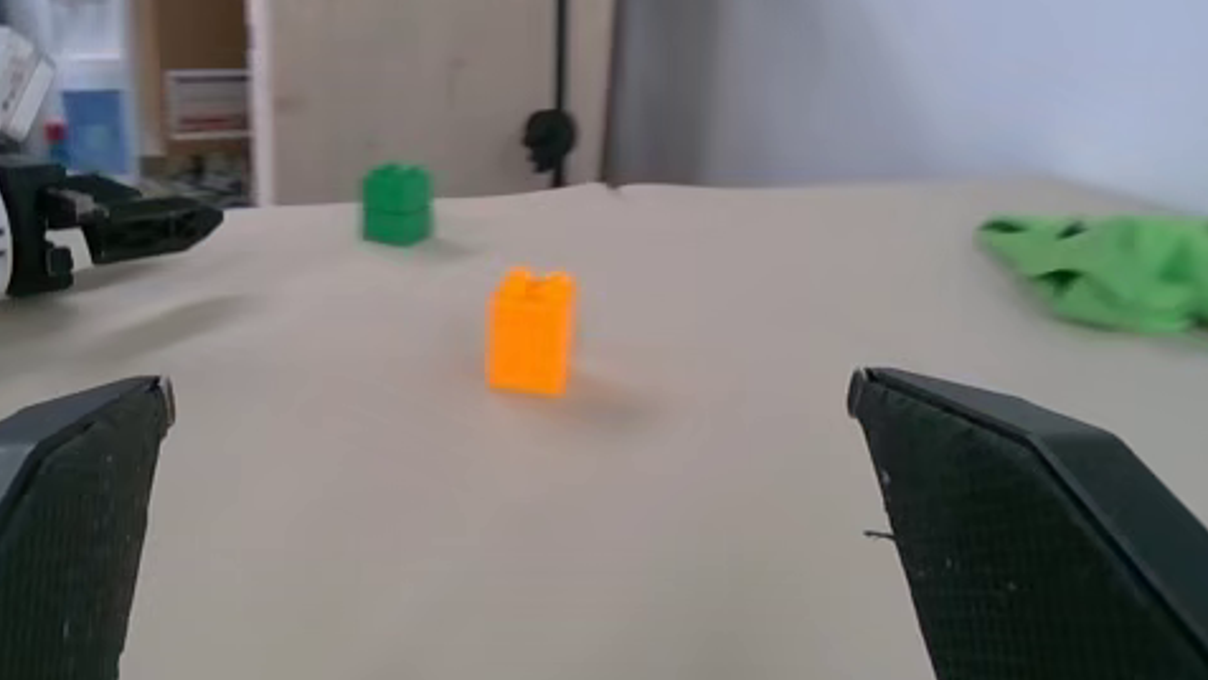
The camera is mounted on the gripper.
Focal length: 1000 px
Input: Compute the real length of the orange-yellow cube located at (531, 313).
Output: 47 mm.
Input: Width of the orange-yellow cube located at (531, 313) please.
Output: 32 mm.
